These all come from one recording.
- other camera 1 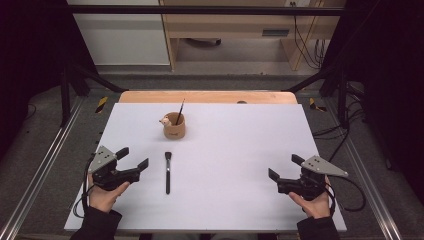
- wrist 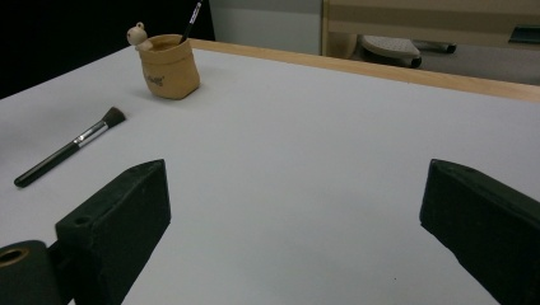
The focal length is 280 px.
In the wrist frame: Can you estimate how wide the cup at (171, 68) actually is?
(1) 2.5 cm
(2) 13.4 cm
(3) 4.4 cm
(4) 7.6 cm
(4)
